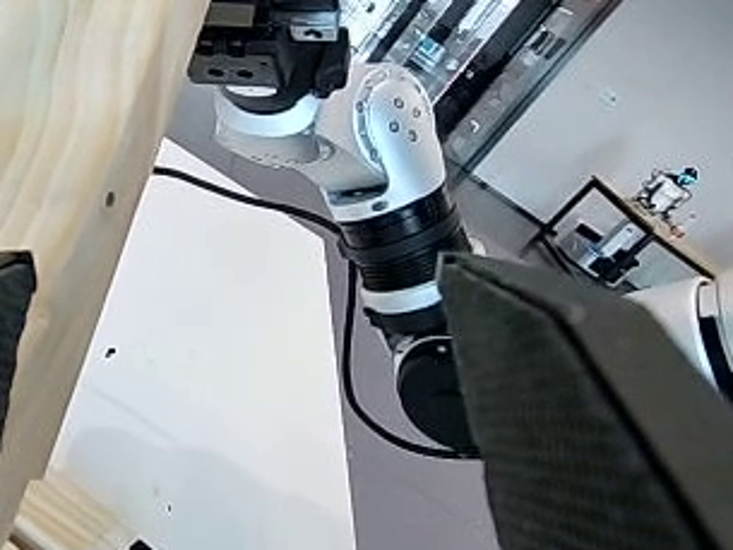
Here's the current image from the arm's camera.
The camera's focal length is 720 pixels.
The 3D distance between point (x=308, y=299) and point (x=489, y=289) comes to fifty-six centimetres.
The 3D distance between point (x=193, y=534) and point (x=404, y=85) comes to twenty-five centimetres.
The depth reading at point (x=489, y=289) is nine centimetres.
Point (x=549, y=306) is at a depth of eight centimetres.
